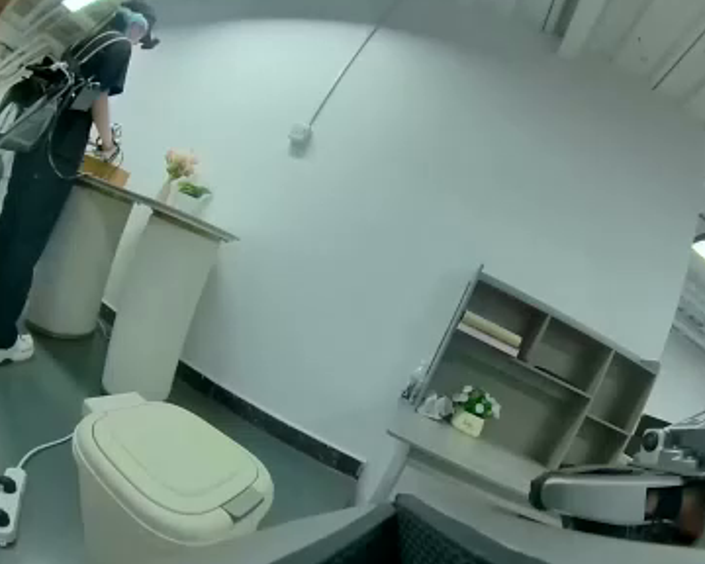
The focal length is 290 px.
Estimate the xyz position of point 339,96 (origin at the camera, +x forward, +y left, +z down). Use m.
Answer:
(1.529, 0.089, -0.995)

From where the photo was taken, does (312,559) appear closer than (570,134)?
Yes

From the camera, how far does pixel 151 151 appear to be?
1800 mm

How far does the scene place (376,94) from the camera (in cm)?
148.5

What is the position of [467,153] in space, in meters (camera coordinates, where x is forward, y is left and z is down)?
(1.328, -0.521, -0.630)

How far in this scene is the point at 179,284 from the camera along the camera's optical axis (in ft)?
3.567

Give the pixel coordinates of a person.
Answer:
(44, 202)

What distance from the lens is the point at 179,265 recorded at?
1.069m

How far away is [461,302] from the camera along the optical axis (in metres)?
1.118

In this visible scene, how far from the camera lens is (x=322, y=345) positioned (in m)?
1.316

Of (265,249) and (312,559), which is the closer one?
(312,559)

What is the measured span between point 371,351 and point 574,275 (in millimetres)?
1006

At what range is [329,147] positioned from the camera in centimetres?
147.8

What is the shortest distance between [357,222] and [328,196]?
199 mm

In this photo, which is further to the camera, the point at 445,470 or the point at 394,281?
the point at 394,281

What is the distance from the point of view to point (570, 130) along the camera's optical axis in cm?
125.5

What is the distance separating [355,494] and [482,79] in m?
2.159

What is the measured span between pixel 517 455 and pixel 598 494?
1167 millimetres
